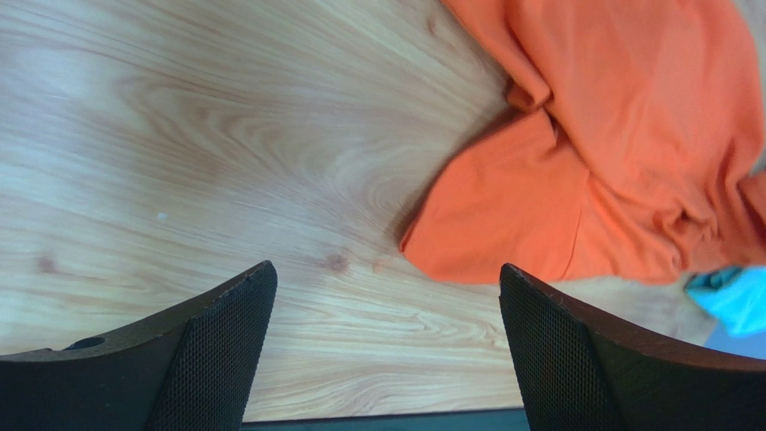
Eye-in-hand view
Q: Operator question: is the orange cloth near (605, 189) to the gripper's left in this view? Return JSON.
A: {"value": false}
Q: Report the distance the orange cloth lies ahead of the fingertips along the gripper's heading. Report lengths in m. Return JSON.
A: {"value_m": 0.143}
